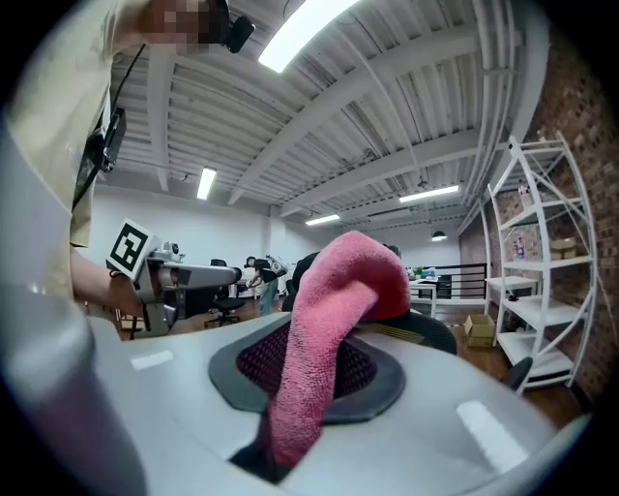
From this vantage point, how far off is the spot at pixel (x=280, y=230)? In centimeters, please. About 464.9 cm.
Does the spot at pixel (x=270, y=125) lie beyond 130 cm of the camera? Yes.
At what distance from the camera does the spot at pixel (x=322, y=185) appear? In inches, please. About 128.3 in.
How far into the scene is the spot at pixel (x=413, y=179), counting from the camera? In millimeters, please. About 2840 mm.
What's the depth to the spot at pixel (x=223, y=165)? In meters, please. About 2.428 m.
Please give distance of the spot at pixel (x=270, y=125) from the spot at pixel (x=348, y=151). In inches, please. About 52.5 in.
